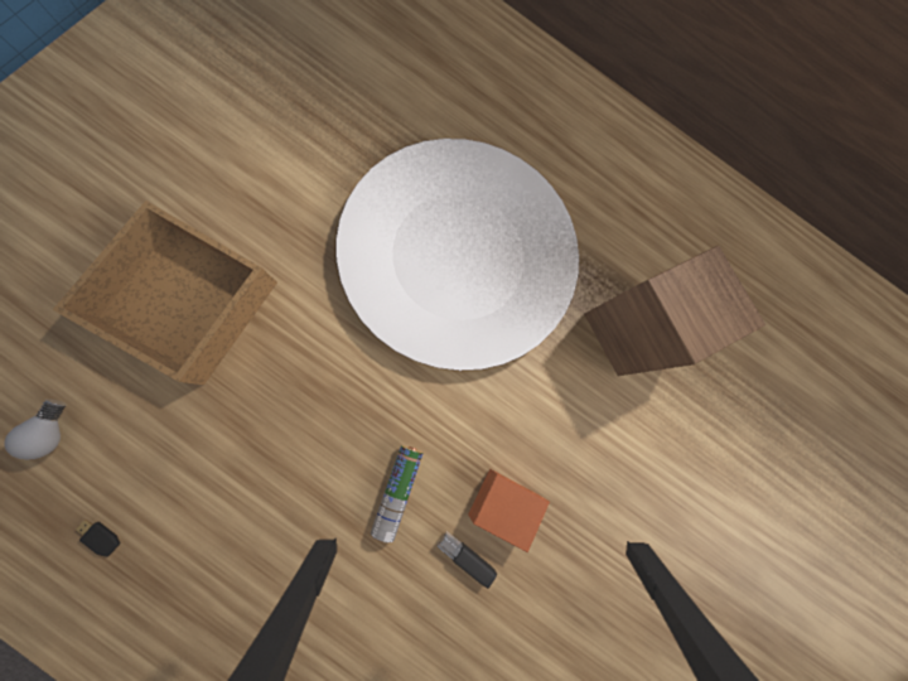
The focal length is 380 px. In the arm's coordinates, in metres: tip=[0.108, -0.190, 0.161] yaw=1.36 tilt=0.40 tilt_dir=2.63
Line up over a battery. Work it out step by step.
Battery: pixel (396, 494)
Spot straight below the gripper: (443, 475)
Error right in the image ≈ -0.036 m
Error up in the image ≈ -0.011 m
Image right, in the arm's axes = (cos(yaw), sin(yaw)) = (cos(1.36), sin(1.36)) = (0.209, 0.978)
Image up, in the arm's axes = (-sin(yaw), cos(yaw)) = (-0.978, 0.209)
Move = error right · image right + error up · image up = -0.036 · (0.209, 0.978) + (-0.011) · (-0.978, 0.209) = (0.003, -0.038) m
Goal = tip + move = (0.108, -0.190) + (0.003, -0.038) = (0.111, -0.228) m
Length of the move = √(0.003² + (-0.038)²) = 0.038 m
Lined up before the move (within 0.02 m)? 0.038 ≥ 0.02, so no
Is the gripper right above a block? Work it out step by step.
Block: pixel (508, 510)
Spot straight below the gripper: (443, 475)
Error right in the image ≈ 0.045 m
Error up in the image ≈ -0.020 m
Image right, in the arm's axes = (cos(yaw), sin(yaw)) = (cos(1.36), sin(1.36)) = (0.209, 0.978)
Image up, in the arm's axes = (-sin(yaw), cos(yaw)) = (-0.978, 0.209)
Move = error right · image right + error up · image up = 0.045 · (0.209, 0.978) + (-0.020) · (-0.978, 0.209) = (0.029, 0.040) m
Goal = tip + move = (0.108, -0.190) + (0.029, 0.040) = (0.137, -0.150) m
Length of the move = √(0.029² + 0.040²) = 0.049 m
Lined up (within 0.02 m)? 0.049 ≥ 0.02, so no
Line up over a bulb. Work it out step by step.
Bulb: pixel (37, 433)
Spot straight below the gripper: (443, 475)
Error right in the image ≈ -0.273 m
Error up in the image ≈ 0.033 m
Image right, in the arm's axes = (cos(yaw), sin(yaw)) = (cos(1.36), sin(1.36)) = (0.209, 0.978)
Image up, in the arm's axes = (-sin(yaw), cos(yaw)) = (-0.978, 0.209)
Move = error right · image right + error up · image up = -0.273 · (0.209, 0.978) + 0.033 · (-0.978, 0.209) = (-0.089, -0.260) m
Goal = tip + move = (0.108, -0.190) + (-0.089, -0.260) = (0.019, -0.450) m
Length of the move = √((-0.089)² + (-0.260)²) = 0.275 m
Lined up before the move (within 0.02 m)? 0.275 ≥ 0.02, so no
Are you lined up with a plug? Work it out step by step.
Plug: pixel (468, 560)
Spot straight below the gripper: (443, 475)
Error right in the image ≈ 0.017 m
Error up in the image ≈ -0.058 m
Image right, in the arm's axes = (cos(yaw), sin(yaw)) = (cos(1.36), sin(1.36)) = (0.209, 0.978)
Image up, in the arm's axes = (-sin(yaw), cos(yaw)) = (-0.978, 0.209)
Move = error right · image right + error up · image up = 0.017 · (0.209, 0.978) + (-0.058) · (-0.978, 0.209) = (0.060, 0.005) m
Goal = tip + move = (0.108, -0.190) + (0.060, 0.005) = (0.168, -0.185) m
Length of the move = √(0.060² + 0.005²) = 0.060 m
Lined up (within 0.02 m)? 0.060 ≥ 0.02, so no
